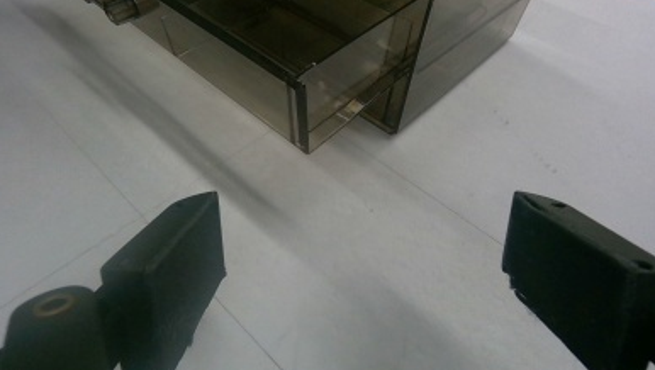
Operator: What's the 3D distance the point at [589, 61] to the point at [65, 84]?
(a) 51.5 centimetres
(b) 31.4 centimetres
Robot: b
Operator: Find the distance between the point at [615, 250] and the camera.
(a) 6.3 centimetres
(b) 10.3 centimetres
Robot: a
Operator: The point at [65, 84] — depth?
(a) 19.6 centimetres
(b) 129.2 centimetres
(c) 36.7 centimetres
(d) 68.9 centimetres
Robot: a
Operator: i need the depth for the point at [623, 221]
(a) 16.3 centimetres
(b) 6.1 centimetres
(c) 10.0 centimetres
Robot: a
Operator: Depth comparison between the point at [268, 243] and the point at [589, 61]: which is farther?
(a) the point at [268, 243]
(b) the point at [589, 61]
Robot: b
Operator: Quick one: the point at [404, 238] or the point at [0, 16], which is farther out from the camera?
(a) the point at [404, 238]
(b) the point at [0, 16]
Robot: b
